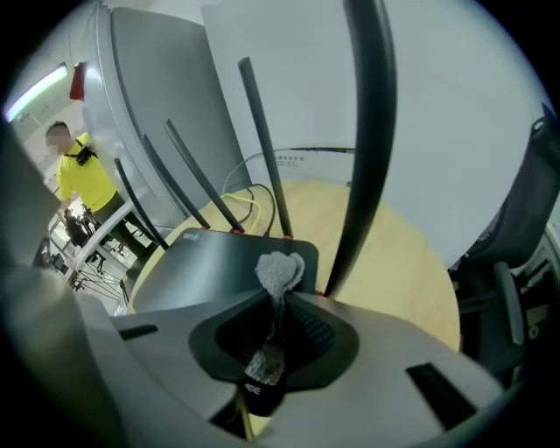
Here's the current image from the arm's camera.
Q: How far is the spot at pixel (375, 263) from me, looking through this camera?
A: 15.7 cm.
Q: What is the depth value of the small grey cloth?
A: 10.5 cm.
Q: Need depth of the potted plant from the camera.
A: Potted plant not visible.
